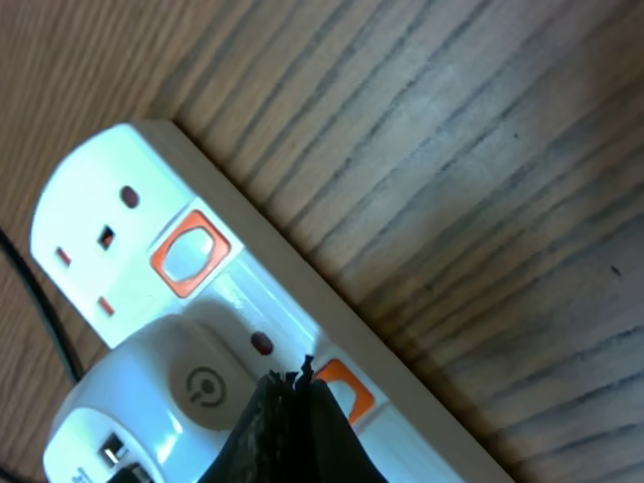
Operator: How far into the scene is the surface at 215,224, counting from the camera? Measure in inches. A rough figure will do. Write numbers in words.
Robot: Five inches
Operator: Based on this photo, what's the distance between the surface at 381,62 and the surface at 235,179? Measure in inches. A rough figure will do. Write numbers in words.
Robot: Two inches
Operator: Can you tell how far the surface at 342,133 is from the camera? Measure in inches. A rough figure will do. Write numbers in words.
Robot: Four inches
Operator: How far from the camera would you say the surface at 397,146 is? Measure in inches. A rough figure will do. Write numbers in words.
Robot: Four inches
